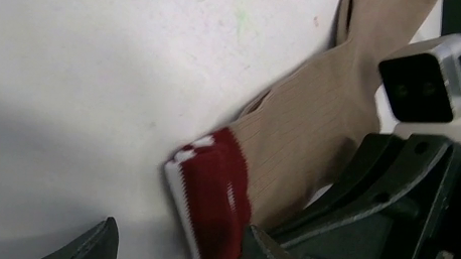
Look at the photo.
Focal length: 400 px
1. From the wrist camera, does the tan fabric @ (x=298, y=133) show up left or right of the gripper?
right
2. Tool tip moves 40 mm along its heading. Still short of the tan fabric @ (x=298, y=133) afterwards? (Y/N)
Y
